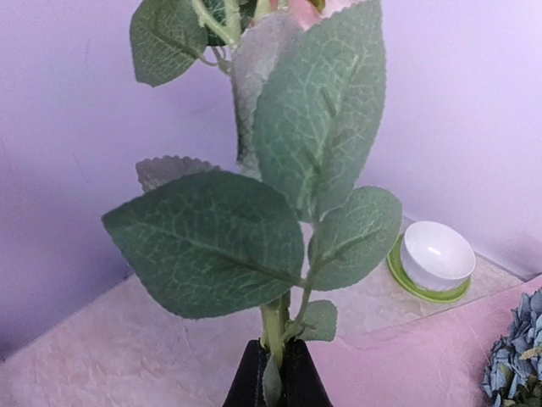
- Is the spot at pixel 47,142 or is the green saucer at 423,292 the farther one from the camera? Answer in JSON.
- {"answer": "green saucer at 423,292"}
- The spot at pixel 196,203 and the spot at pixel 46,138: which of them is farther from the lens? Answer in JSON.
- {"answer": "spot at pixel 46,138"}
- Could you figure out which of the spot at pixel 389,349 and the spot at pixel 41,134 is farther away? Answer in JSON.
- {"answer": "spot at pixel 389,349"}
